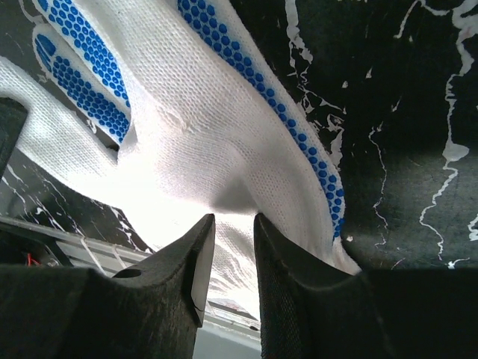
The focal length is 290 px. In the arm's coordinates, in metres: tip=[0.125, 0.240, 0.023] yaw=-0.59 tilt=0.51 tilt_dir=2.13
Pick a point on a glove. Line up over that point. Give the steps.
Glove: pixel (213, 137)
Going straight down, the gripper lands at: (234, 221)
Offset right in the picture ≈ -0.008 m
Offset up in the picture ≈ 0.046 m
Picture right, in the arm's axes = (cos(yaw), sin(yaw)) = (cos(-0.59), sin(-0.59)) = (0.831, -0.556)
Picture up, in the arm's axes = (-sin(yaw), cos(yaw)) = (0.556, 0.831)
Move = offset right × picture right + offset up × picture up = -0.008 × (0.831, -0.556) + 0.046 × (0.556, 0.831) = (0.019, 0.043) m
Goal = tip + move = (0.125, 0.240) + (0.019, 0.043) = (0.144, 0.283) m
Distance to move = √(0.019² + 0.043²) = 0.047 m
Lined up already (within 0.02 m)? 0.047 ≥ 0.02, so no
